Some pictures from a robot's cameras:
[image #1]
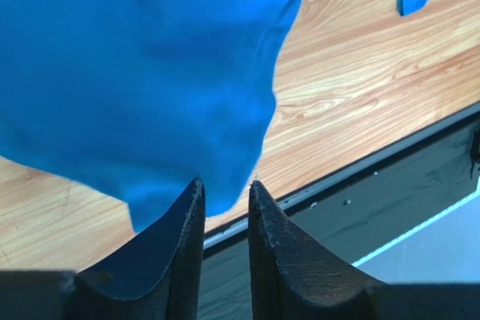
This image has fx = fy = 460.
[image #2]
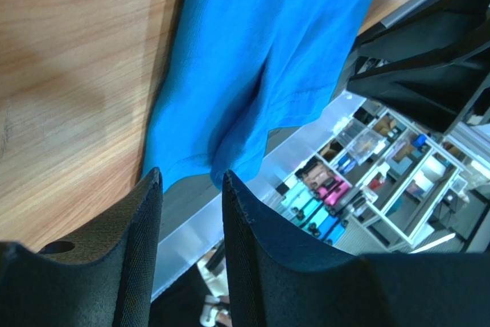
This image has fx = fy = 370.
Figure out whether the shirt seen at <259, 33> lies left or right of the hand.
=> Right
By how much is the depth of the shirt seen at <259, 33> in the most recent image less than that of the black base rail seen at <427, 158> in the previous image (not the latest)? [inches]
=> 12 in
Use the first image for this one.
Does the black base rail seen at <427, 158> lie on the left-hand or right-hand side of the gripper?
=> Right
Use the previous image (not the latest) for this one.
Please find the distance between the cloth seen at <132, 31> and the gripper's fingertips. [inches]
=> 5 in
